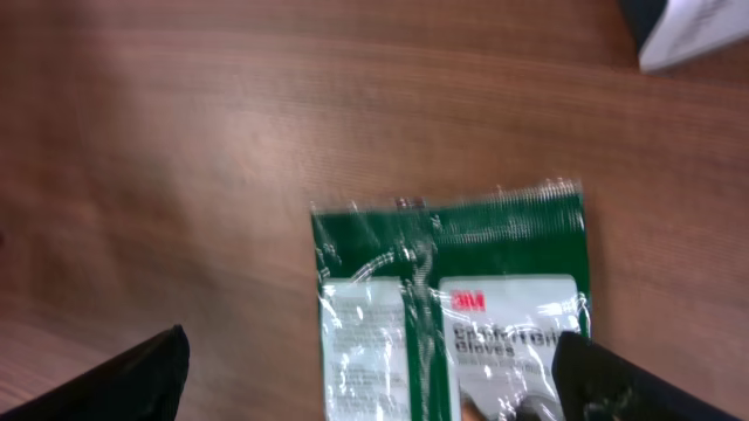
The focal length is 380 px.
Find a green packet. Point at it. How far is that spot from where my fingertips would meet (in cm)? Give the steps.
Where the fingertips would meet: at (369, 349), depth ≈ 9.5 cm
Green packet: at (453, 281), depth ≈ 18.5 cm
Ahead = object depth - fingertip depth = 18.5 - 9.5 = 9.0 cm
Right of the fingertips ≈ 4.0 cm
Down from the fingertips ≈ 0.0 cm
Straight-line distance = √(ahead² + right² + down²) = √(9.0² + 4.0² + 0.0²) = 9.8 cm
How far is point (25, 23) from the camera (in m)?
0.30
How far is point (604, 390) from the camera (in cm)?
7.5
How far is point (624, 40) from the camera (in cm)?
19.1
